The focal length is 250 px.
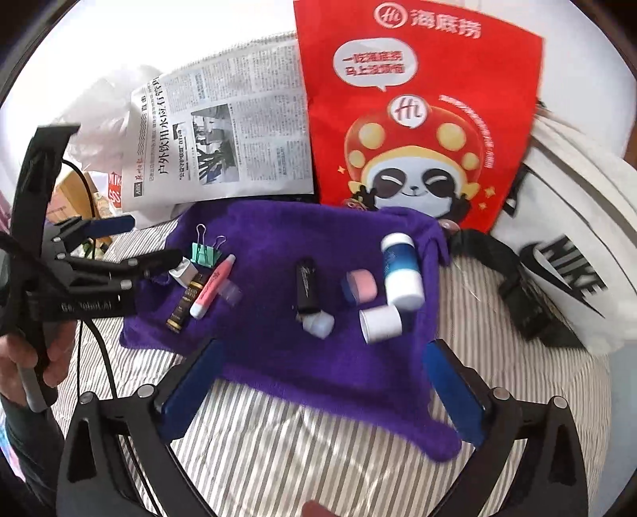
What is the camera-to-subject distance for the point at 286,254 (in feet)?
0.942

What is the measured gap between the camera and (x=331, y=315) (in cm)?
21.8

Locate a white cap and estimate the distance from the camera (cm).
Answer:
(380, 324), 19.8 cm

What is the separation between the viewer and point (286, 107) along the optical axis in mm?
214

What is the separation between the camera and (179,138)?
0.250 meters

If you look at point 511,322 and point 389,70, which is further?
point 511,322

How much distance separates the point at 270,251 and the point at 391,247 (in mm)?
144

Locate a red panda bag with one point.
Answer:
[418, 100]

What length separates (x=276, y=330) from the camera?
0.232m

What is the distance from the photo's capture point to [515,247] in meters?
0.228

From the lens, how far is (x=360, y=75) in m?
0.168

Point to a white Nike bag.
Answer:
[569, 263]

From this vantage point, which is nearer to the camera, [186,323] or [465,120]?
[465,120]

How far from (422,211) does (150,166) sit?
1.166 ft

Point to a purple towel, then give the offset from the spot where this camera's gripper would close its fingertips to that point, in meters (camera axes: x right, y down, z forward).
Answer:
[279,358], offset (-0.043, 0.046, 0.086)

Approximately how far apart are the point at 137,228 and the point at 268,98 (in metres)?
0.360

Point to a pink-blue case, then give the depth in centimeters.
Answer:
(360, 286), 23.1 centimeters

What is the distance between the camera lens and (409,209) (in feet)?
0.839

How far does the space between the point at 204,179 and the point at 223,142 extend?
0.059m

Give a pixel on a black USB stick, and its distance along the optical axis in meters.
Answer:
(307,288), 0.227 meters

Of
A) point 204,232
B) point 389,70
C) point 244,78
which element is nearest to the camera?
point 389,70

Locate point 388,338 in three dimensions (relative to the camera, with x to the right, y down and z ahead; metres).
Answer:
(0.057, 0.059, 0.203)

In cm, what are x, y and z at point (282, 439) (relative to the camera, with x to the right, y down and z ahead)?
(-3.5, 14.6, 17.2)
